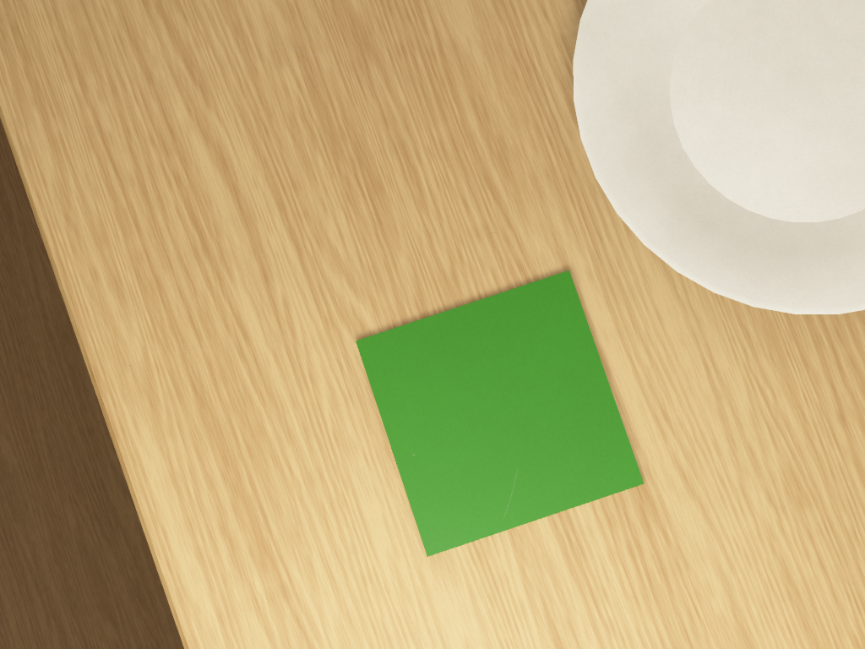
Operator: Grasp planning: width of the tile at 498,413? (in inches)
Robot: 3.7 inches
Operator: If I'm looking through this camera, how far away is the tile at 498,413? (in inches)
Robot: 32.1 inches
